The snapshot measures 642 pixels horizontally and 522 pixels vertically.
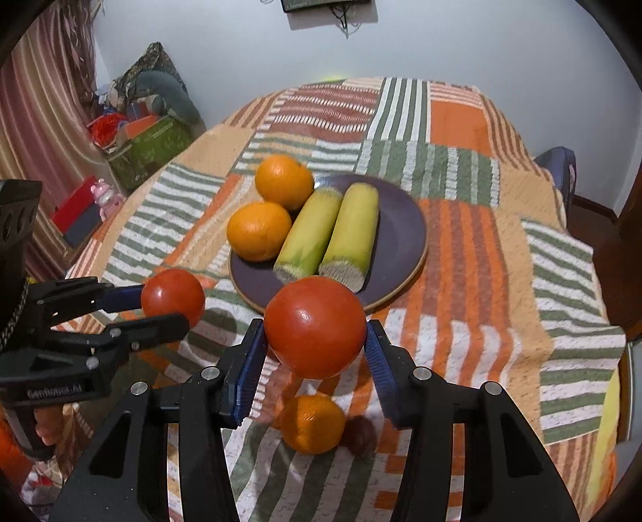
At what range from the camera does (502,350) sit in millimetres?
122

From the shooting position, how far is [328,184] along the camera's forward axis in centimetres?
27.8

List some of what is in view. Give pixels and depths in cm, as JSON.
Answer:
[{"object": "purple plate", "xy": [401, 217], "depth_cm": 22.0}, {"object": "small dark fruit", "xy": [361, 436], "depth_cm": 12.1}]

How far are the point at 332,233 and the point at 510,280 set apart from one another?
0.162 metres

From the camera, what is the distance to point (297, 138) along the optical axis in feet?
1.239

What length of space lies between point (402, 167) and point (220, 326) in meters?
0.302

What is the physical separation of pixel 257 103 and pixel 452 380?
551mm

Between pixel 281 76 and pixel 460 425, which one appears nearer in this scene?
pixel 460 425

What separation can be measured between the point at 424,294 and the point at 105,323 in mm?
344

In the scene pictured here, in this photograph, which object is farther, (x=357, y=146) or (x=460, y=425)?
(x=357, y=146)

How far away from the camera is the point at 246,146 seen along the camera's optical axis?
15.29 inches

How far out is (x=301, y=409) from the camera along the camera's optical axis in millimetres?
118

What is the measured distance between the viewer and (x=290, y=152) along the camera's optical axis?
0.374 metres

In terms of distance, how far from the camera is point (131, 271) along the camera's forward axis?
28.1 cm

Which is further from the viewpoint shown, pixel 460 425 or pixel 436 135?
pixel 436 135

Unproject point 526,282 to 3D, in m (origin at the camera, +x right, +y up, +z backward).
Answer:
(0.187, -0.014, -0.159)

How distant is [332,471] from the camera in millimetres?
106

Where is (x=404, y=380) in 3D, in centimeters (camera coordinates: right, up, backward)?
(3.1, -3.9, -7.4)
